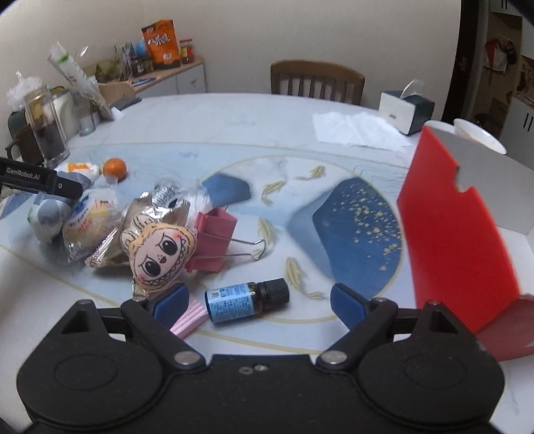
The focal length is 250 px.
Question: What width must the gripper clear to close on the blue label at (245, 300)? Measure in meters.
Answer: 0.031 m.

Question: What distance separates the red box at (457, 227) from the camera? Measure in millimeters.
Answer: 140 mm.

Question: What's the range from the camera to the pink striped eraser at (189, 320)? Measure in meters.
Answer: 0.176 m.

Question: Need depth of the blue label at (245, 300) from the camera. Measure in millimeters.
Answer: 171 mm.

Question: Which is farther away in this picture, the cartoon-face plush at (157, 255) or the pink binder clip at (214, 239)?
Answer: The pink binder clip.

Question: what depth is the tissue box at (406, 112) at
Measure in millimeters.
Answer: 408 mm.

